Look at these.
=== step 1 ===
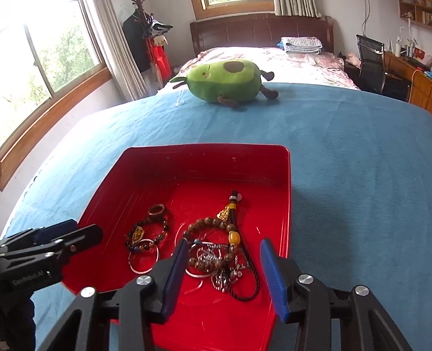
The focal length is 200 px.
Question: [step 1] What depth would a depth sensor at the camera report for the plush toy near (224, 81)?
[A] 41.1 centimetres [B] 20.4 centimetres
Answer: A

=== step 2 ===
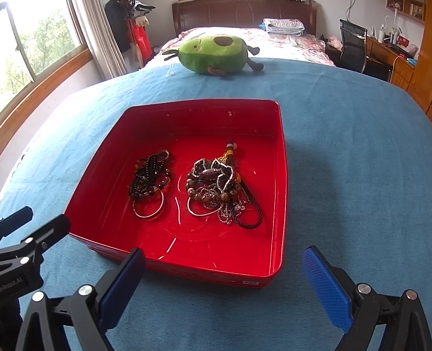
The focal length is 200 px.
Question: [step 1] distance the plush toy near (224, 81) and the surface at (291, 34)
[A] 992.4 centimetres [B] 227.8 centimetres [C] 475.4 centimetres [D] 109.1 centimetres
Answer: B

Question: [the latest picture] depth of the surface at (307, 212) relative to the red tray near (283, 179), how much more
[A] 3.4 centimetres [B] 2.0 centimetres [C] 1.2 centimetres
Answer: A

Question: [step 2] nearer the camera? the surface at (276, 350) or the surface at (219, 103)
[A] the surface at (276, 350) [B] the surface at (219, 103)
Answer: A

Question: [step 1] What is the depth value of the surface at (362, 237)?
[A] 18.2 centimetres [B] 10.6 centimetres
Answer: A

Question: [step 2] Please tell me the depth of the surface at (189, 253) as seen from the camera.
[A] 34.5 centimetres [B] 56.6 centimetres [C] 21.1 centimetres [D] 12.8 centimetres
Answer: C

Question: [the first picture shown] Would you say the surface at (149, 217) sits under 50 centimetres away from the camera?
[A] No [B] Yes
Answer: B

